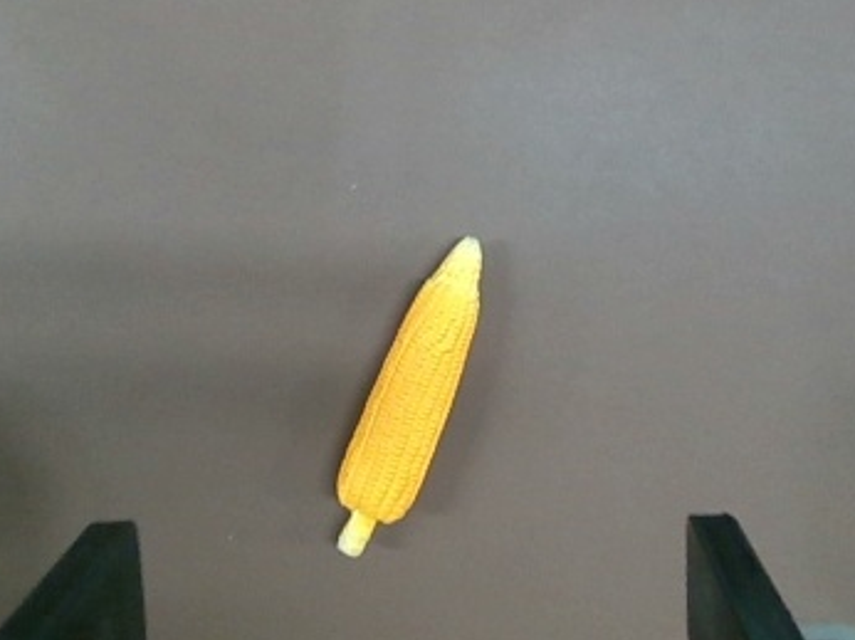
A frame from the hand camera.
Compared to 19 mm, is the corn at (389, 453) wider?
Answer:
yes
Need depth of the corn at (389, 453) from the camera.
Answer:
about 57.7 cm
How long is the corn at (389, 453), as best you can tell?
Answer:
about 21.3 cm
